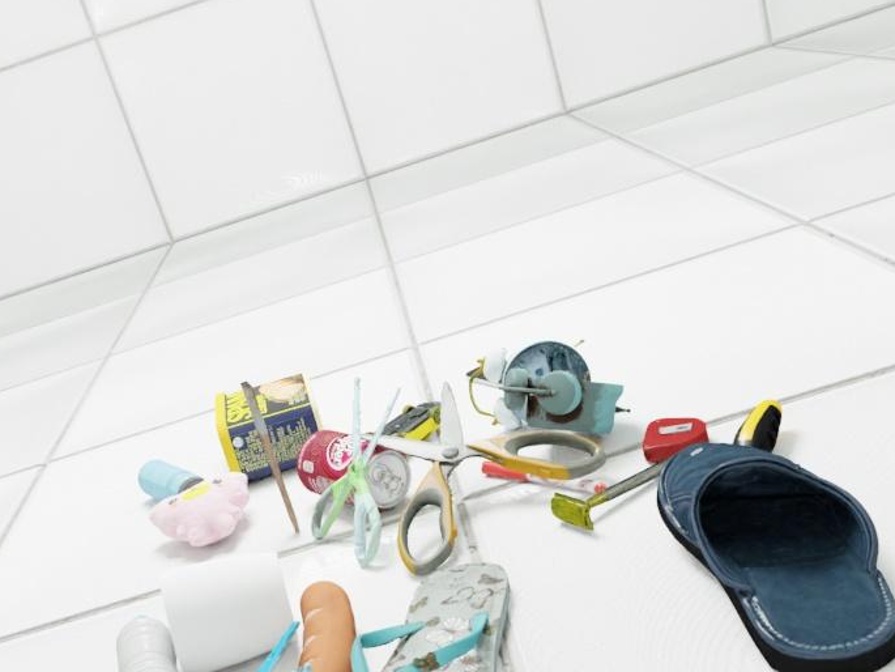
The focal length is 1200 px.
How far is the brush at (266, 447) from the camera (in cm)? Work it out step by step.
Edges: (245, 382), (295, 534)
True size across the line of sight ≈ 14.4 cm
Size in pixels = √((295 − 245)² + (534 − 382)²) = 160 px
Distance = focal length × true size / size in pixels = 1200 × 14.4 / 160 = 108.0 cm
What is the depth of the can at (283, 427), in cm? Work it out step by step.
Edges: (220, 442), (316, 414)
True size across the line of sight ≈ 10.7 cm
Size in pixels = √((316 − 220)² + (442 − 414)²) = 100 px
Distance = focal length × true size / size in pixels = 1200 × 10.7 / 100 = 128.4 cm
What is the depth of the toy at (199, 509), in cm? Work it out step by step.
Edges: (154, 525), (246, 479)
True size across the line of sight ≈ 9.8 cm
Size in pixels = √((246 − 154)² + (525 − 479)²) = 103 px
Distance = focal length × true size / size in pixels = 1200 × 9.8 / 103 = 114.2 cm
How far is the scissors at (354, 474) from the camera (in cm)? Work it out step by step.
Edges: (399, 390), (357, 561)
True size across the line of sight ≈ 14.9 cm
Size in pixels = √((399 − 357)² + (561 − 390)²) = 176 px
Distance = focal length × true size / size in pixels = 1200 × 14.9 / 176 = 101.6 cm
